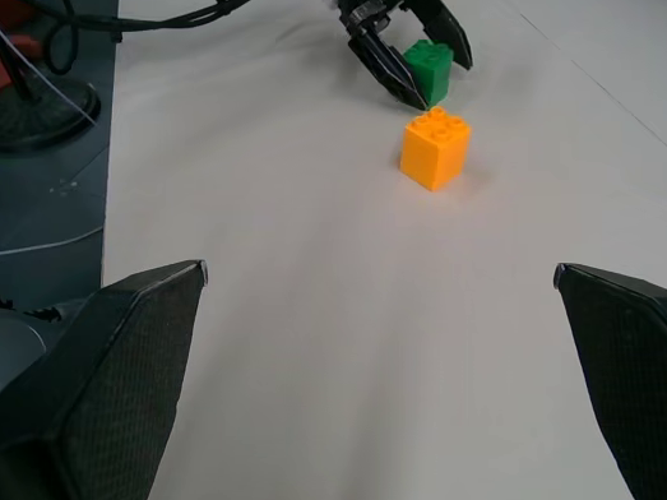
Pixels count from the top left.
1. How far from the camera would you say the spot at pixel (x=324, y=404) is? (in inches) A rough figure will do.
9 inches
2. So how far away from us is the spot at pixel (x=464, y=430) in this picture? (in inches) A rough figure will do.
9 inches
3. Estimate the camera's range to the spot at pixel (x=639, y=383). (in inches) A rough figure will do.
3 inches
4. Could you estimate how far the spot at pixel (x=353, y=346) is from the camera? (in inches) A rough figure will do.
10 inches
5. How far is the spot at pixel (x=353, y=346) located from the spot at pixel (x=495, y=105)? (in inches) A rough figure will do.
10 inches
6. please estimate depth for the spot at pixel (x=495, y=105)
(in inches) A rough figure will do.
16 inches
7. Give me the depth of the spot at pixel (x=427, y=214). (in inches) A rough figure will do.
12 inches
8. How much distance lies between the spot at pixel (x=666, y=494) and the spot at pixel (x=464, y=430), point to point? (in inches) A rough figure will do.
6 inches
